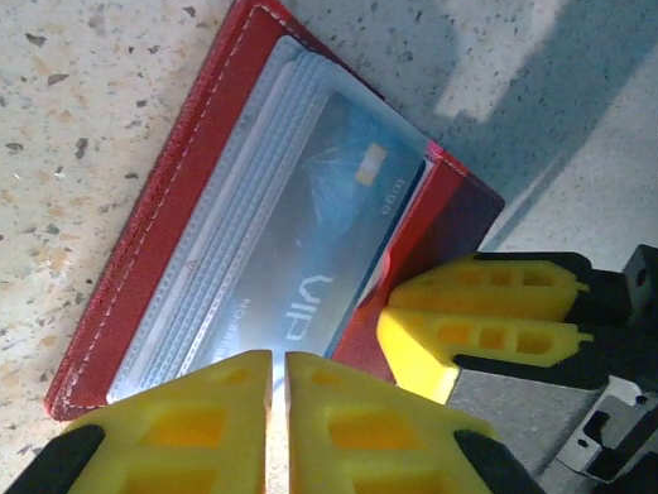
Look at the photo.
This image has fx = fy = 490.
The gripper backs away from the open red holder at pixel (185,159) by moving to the right.
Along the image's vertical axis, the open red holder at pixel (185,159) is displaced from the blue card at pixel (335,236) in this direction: up.
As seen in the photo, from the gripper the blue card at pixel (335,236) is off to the right.
